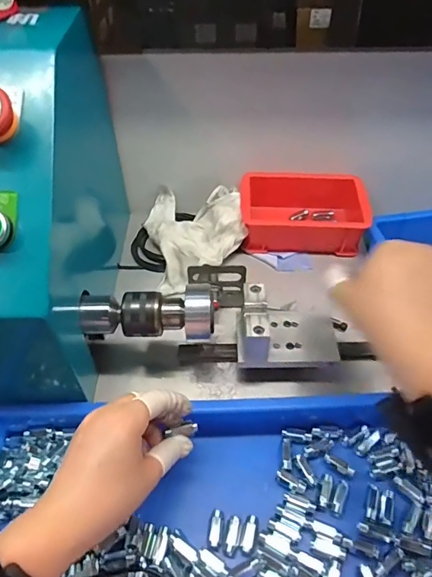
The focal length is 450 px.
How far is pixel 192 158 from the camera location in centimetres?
56.2

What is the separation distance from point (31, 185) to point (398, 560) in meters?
0.40

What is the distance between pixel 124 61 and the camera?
49.1cm

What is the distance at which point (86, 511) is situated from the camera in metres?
0.29

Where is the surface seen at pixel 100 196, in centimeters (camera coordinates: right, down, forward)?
(-14.9, -12.0, 58.2)

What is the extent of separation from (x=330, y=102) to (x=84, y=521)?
49.4 centimetres

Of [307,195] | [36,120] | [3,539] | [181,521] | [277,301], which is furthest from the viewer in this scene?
[307,195]

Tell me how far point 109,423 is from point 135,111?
380mm

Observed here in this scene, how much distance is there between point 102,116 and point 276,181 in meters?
0.22

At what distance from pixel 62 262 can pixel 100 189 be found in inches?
4.34

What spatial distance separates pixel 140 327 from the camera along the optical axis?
38.9 cm

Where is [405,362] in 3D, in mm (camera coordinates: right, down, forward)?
(131, 51, 312)

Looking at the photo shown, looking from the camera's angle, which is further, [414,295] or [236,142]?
[236,142]

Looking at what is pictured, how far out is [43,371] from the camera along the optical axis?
45.8 cm

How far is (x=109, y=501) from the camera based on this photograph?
0.982ft

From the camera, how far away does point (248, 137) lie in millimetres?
544

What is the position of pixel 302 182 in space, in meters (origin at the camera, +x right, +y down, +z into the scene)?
(0.109, -0.134, 0.569)

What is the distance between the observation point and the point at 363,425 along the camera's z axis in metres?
0.42

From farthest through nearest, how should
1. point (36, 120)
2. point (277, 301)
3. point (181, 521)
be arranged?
point (277, 301) > point (181, 521) > point (36, 120)

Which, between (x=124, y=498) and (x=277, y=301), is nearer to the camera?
(x=124, y=498)

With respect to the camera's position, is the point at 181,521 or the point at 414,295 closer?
the point at 414,295

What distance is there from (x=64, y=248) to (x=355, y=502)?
405mm

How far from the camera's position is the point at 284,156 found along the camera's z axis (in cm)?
57.2
